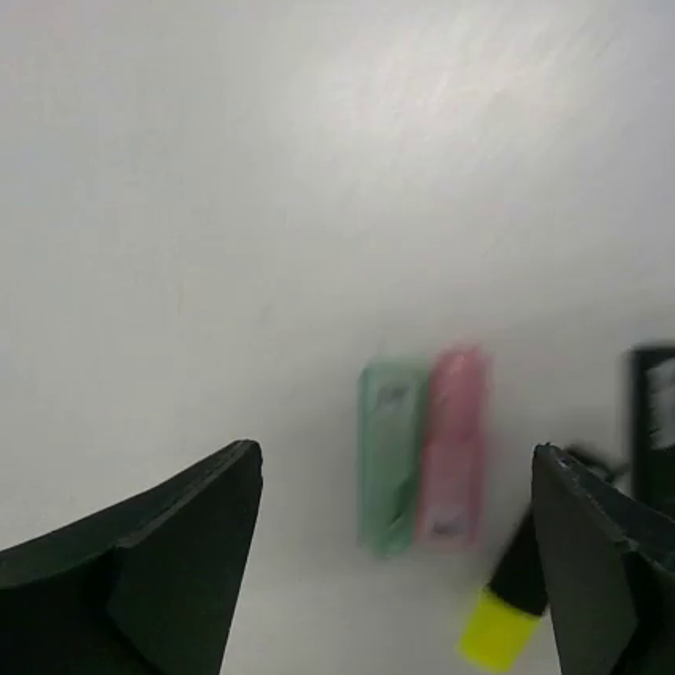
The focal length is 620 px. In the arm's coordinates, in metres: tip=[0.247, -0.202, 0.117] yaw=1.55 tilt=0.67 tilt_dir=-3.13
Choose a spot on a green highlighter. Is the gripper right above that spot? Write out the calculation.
Green highlighter: pixel (393, 387)
Spot straight below the gripper: (409, 383)
Error right in the image ≈ -0.006 m
Error up in the image ≈ -0.002 m
Image right, in the arm's axes = (cos(yaw), sin(yaw)) = (cos(1.55), sin(1.55)) = (0.021, 1.000)
Image up, in the arm's axes = (-sin(yaw), cos(yaw)) = (-1.000, 0.021)
Move = error right · image right + error up · image up = -0.006 · (0.021, 1.000) + (-0.002) · (-1.000, 0.021) = (0.002, -0.006) m
Target = tip + move = (0.247, -0.202) + (0.002, -0.006) = (0.249, -0.208) m
Length of the move = √(0.002² + (-0.006)²) = 0.006 m
Lined up (within 0.02 m)? 0.006 < 0.02, so yes
